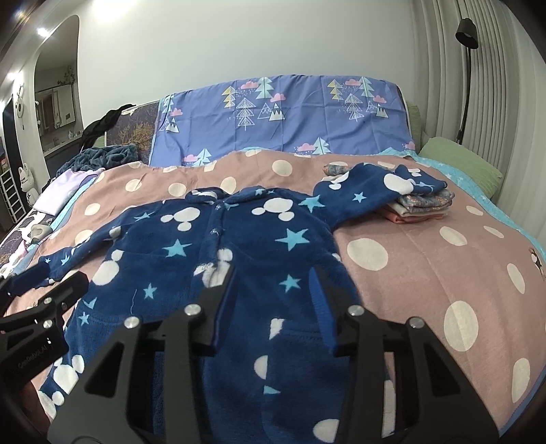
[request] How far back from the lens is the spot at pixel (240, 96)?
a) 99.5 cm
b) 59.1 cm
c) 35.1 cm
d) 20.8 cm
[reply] a) 99.5 cm
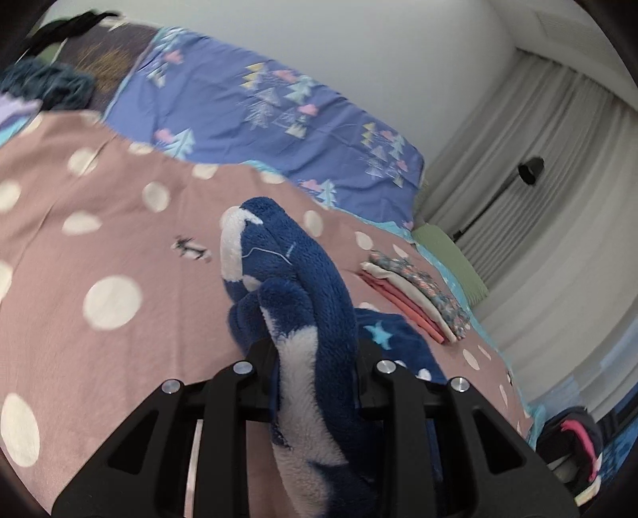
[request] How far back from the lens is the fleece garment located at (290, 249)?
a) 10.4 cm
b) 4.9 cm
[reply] a) 10.4 cm
